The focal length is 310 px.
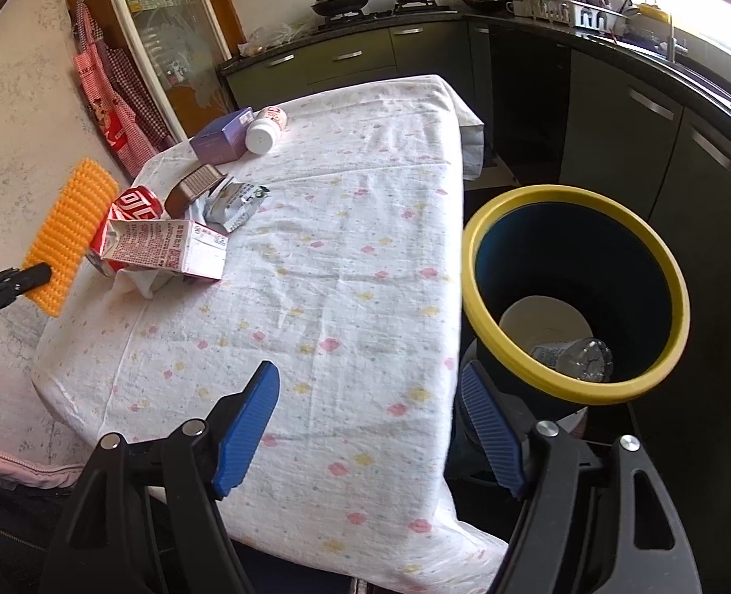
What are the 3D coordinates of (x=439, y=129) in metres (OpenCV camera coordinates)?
(0.082, -0.187, 0.304)

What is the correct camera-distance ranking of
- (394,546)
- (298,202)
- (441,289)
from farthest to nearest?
(298,202) > (441,289) > (394,546)

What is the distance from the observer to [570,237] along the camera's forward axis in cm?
29.2

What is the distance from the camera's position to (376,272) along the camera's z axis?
20.1cm

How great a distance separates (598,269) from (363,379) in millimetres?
308

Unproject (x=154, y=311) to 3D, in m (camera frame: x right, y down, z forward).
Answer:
(-0.193, 0.015, 0.236)

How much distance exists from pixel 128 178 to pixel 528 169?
166.6 cm

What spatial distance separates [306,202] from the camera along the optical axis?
270 mm

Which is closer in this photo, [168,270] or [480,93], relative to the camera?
[168,270]

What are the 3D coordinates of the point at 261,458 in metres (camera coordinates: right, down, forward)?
(-0.056, 0.087, 0.144)

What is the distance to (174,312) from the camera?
0.745ft

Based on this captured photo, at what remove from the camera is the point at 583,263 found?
0.980 ft

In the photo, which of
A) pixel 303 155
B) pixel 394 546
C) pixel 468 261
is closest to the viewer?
pixel 394 546

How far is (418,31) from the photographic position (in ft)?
3.51

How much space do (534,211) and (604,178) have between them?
1.798 ft

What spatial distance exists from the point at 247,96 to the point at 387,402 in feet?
5.71

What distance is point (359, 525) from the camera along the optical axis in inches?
4.54

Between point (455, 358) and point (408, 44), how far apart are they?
62.84 inches

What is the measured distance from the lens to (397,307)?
0.18 metres

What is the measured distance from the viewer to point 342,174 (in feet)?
0.93

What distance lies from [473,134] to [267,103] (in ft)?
4.48

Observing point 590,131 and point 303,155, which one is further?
point 590,131

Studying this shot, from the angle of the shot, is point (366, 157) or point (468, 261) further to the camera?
point (366, 157)
